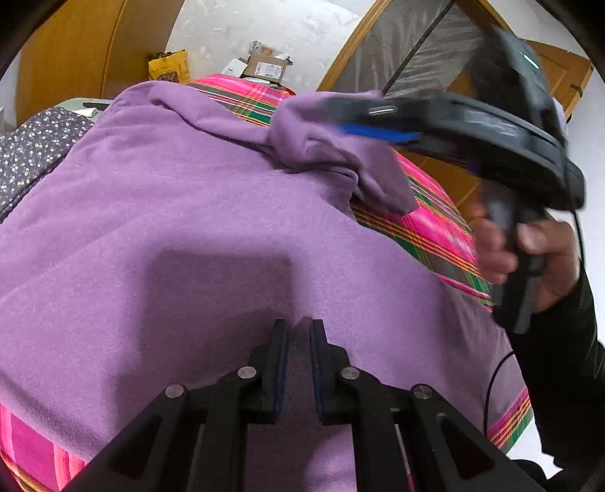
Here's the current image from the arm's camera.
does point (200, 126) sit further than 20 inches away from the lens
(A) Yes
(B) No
B

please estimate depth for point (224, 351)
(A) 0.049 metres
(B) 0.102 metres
B

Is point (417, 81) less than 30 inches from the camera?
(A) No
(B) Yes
A

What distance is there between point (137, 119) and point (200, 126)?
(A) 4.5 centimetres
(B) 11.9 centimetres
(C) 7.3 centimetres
C

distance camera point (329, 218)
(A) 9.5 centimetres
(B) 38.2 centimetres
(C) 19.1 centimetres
C

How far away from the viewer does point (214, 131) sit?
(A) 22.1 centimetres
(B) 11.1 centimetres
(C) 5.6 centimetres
A

